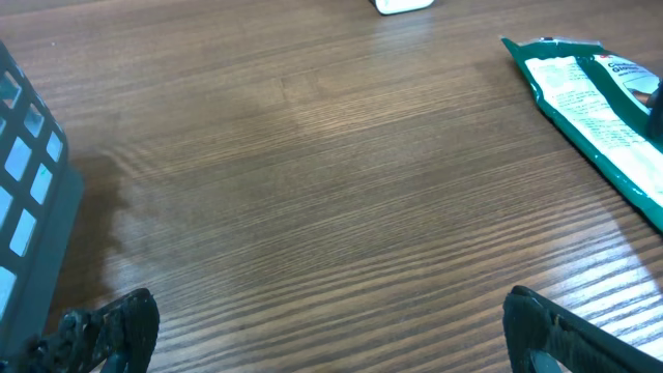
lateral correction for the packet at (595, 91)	Right.
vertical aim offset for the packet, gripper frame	1.6 centimeters up.
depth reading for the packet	30.7 centimeters.
